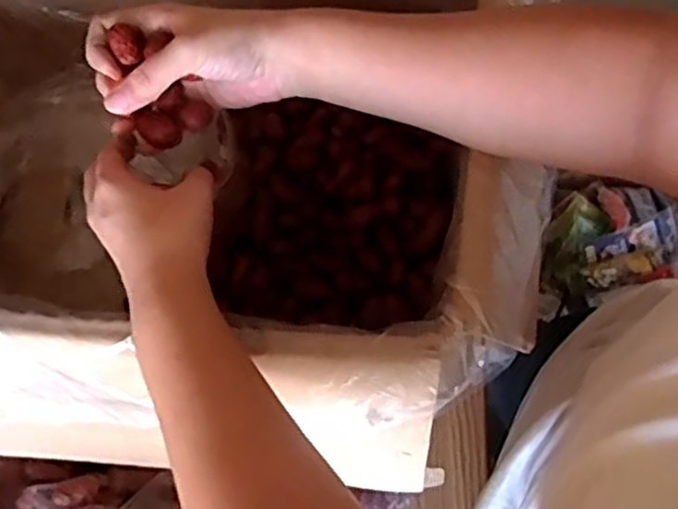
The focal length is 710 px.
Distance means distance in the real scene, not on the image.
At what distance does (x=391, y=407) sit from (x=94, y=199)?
0.726ft

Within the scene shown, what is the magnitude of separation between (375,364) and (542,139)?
16.3 centimetres

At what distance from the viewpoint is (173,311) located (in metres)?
0.378

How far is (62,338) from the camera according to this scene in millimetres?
428

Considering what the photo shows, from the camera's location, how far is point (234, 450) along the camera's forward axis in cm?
34.0

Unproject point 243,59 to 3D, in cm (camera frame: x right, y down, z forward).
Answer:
(-5.6, -11.7, 41.1)

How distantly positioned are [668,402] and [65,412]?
358 mm

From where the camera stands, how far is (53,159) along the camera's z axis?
712 millimetres

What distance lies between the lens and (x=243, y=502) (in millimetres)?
324

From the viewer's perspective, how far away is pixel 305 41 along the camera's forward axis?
40.9 centimetres

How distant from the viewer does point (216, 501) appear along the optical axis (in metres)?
0.326

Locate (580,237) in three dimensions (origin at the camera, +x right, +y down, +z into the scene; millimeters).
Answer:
(395, -32, 1137)

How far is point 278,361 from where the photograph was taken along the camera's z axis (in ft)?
1.373

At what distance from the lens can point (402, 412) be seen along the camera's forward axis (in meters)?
0.436

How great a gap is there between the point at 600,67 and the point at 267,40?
0.190m

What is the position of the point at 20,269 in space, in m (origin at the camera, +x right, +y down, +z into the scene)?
(-0.309, 0.011, 0.706)

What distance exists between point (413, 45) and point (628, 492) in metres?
0.255
